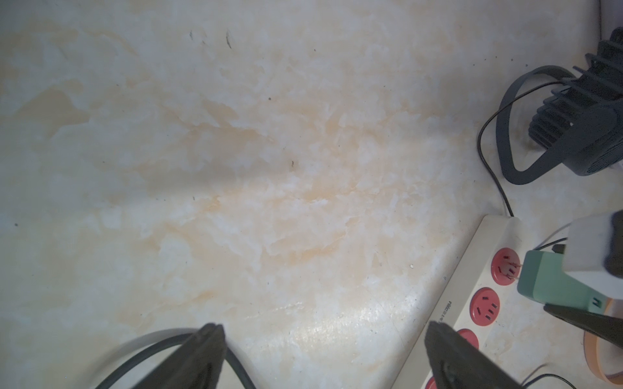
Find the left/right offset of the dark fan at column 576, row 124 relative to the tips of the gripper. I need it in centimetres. right 22.0
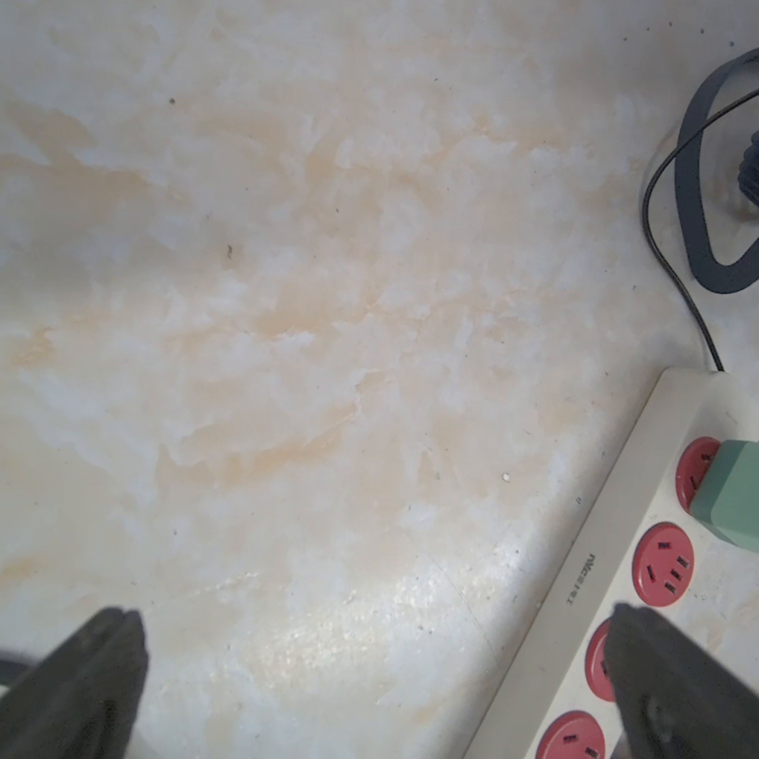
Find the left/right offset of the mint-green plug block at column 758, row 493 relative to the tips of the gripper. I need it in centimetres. right 17.2
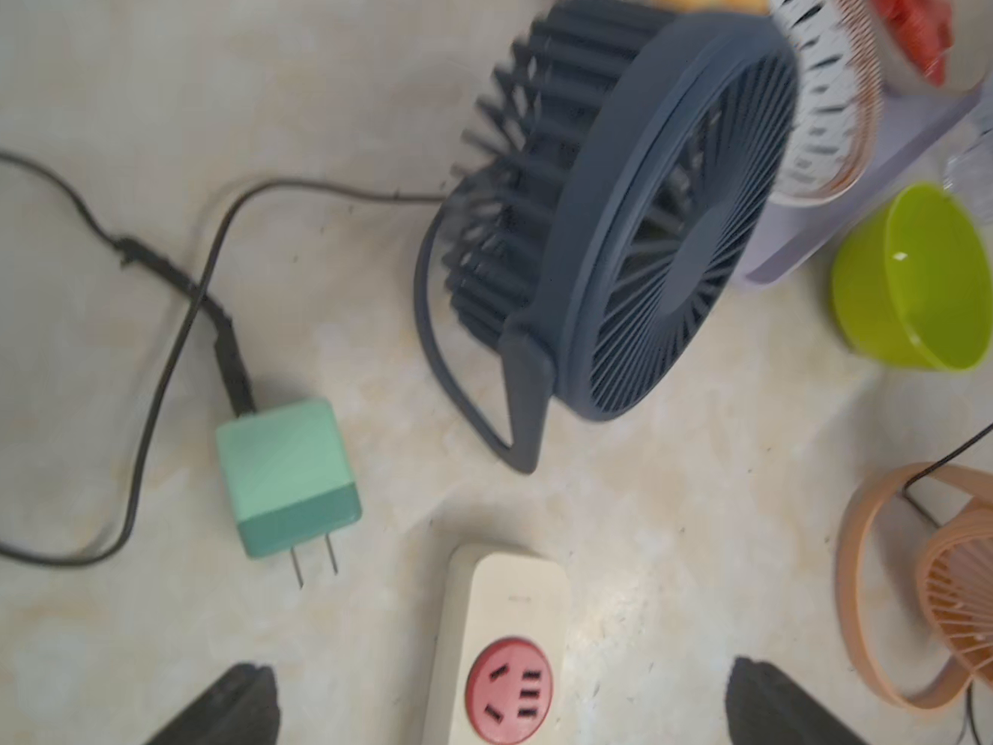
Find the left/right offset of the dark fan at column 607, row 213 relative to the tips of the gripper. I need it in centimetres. right 3.0
